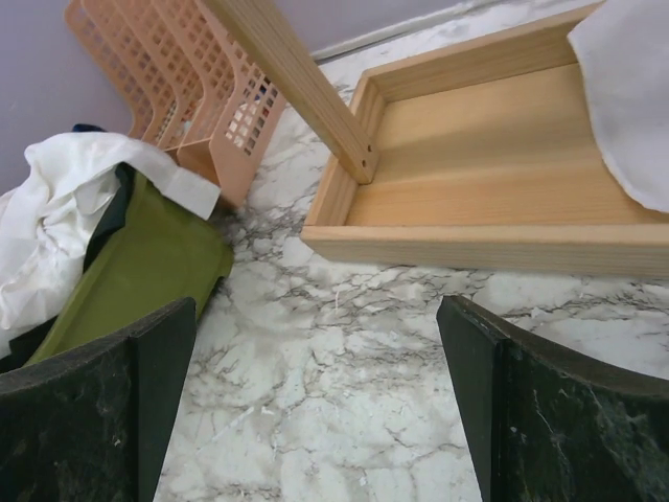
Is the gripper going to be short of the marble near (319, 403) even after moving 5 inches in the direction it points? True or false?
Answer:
false
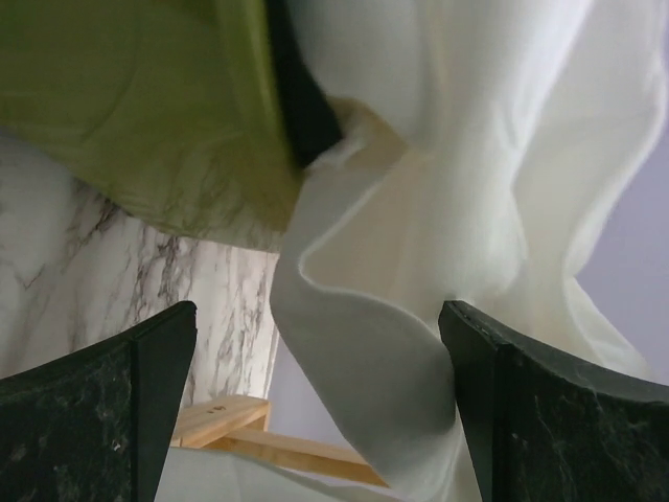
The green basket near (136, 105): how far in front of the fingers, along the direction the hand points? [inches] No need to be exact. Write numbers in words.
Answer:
two inches
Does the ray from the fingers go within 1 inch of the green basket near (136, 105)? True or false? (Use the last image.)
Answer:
false
